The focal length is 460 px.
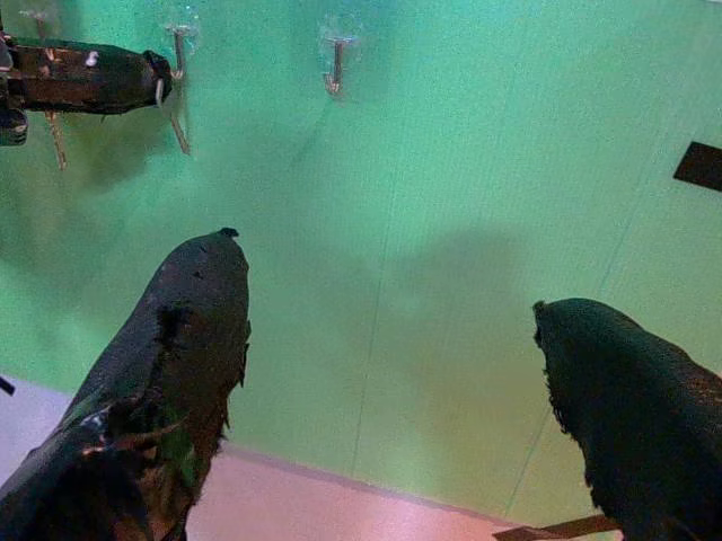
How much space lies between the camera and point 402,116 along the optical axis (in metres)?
0.233

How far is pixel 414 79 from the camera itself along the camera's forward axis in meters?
0.224

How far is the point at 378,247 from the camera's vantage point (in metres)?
0.268

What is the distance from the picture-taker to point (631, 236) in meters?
0.231

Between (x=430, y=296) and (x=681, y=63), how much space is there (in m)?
0.163

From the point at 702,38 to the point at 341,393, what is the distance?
0.276m

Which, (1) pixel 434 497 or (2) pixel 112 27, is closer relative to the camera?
(2) pixel 112 27

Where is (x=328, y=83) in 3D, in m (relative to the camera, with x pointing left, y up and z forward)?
(0.017, 0.093, 0.234)

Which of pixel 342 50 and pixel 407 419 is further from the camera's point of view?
pixel 407 419

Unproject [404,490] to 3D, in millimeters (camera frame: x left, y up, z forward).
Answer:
(-33, -174, 352)

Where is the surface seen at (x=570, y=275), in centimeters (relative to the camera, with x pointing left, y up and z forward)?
(-11.3, -0.5, 24.7)

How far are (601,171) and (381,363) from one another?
172 millimetres

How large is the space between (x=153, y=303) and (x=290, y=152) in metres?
0.196

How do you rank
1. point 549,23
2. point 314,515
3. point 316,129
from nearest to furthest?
point 549,23, point 316,129, point 314,515

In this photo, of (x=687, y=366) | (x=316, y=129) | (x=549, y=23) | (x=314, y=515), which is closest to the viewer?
(x=687, y=366)

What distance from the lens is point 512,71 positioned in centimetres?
21.2

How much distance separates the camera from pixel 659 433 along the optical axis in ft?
0.214

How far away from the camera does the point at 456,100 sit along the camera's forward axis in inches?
8.80

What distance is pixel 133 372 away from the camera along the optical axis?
60mm

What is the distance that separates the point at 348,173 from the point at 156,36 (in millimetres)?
126

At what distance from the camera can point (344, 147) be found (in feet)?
0.809

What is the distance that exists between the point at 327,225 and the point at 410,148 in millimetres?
67
